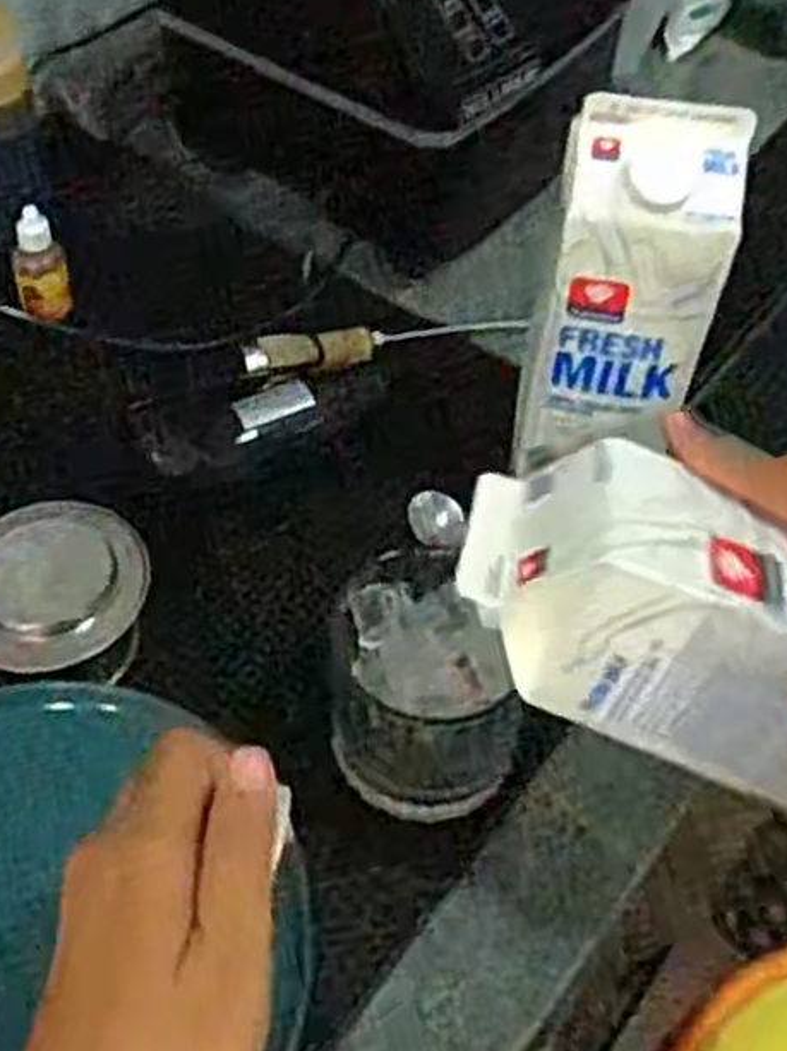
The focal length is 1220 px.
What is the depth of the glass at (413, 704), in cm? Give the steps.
Endpoints: (424, 553), (424, 827)
Physical size ≈ 11.8 cm
Size in the image = 827 − 553 = 274 px
Depth = focal length × physical size / size in the image = 1220 × 11.8 / 274 = 52.5 cm
